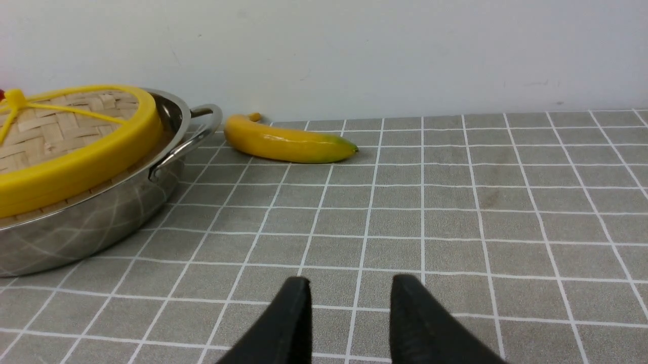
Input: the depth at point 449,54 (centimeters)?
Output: It's roughly 52.8 centimeters from the lens.
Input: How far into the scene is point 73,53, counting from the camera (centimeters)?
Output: It's about 59.8 centimeters away.
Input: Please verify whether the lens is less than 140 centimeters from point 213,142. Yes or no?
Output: yes
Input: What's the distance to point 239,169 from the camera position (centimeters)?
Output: About 51.7 centimeters.
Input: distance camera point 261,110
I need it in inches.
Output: The camera is 24.0 inches from point 261,110.
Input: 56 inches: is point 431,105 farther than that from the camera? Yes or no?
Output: no
